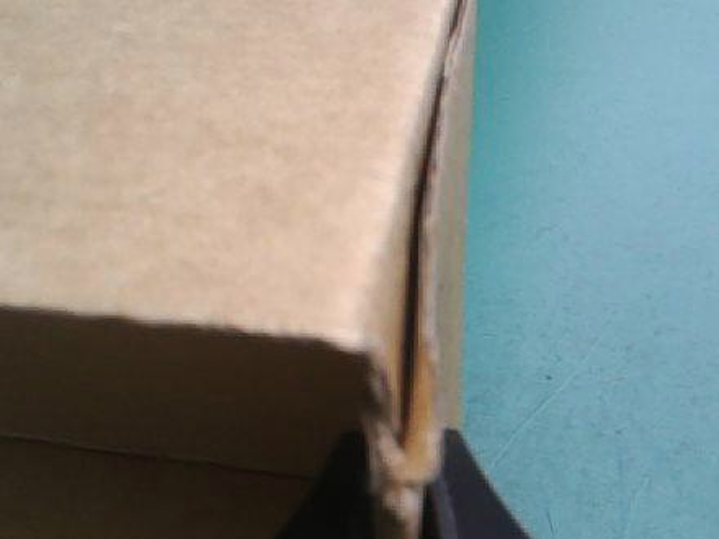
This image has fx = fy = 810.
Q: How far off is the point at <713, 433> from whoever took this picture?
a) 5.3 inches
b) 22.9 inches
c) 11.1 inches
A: c)
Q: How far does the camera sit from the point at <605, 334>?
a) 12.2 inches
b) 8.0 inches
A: a)
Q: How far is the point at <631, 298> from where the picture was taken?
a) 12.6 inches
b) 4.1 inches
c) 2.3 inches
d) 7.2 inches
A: a)
